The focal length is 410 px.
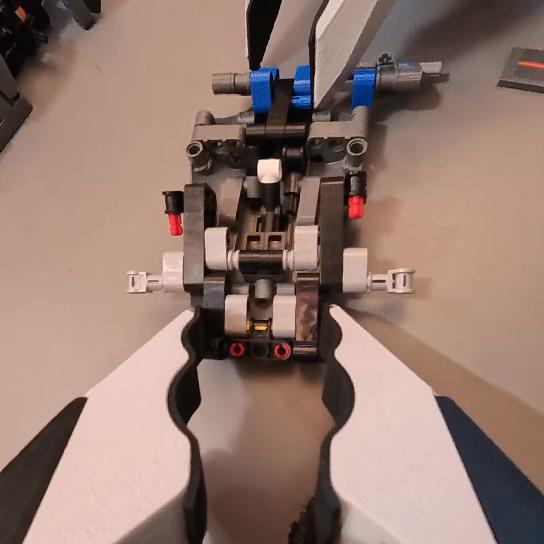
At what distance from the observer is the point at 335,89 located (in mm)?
178

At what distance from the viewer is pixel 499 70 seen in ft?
0.608

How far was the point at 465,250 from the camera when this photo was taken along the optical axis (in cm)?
15.6

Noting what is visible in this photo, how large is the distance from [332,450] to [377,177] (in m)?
0.128

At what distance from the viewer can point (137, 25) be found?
0.246 meters

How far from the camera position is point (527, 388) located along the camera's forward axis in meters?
0.131

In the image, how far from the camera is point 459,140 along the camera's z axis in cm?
17.6

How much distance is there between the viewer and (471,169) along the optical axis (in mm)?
169

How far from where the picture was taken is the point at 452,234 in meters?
0.160

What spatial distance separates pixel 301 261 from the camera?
0.488 feet

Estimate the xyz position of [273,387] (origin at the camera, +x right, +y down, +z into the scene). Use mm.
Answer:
(0, 45, 148)

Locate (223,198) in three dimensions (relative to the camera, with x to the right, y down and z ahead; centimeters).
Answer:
(-2.0, -2.7, 17.5)

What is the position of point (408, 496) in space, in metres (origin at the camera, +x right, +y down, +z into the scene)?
(0.023, 0.039, 0.064)

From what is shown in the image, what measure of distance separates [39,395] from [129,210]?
9.1cm
